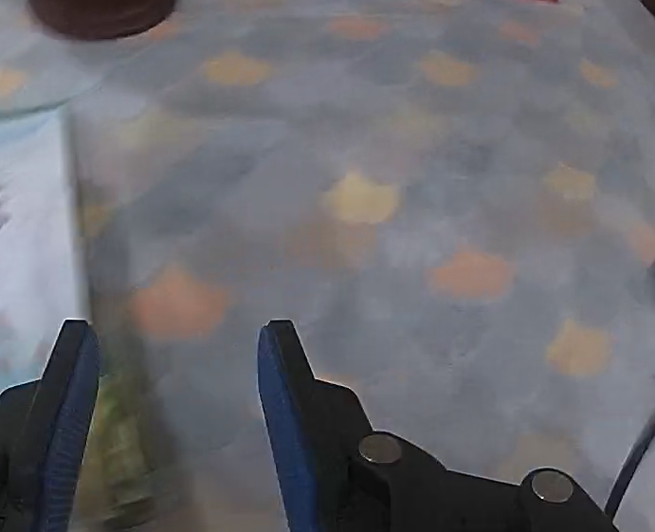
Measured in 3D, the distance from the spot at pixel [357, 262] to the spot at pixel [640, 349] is 22.5 centimetres.
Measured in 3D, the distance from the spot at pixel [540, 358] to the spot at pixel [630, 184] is 21.4 centimetres.
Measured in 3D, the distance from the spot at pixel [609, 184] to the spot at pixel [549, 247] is 11.1 centimetres.
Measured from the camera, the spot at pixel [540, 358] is 35.6 centimetres away.
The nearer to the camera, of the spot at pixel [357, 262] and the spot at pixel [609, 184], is the spot at pixel [357, 262].
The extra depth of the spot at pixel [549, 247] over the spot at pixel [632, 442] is 6.5 centimetres.
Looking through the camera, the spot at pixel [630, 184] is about 46.8 centimetres away.
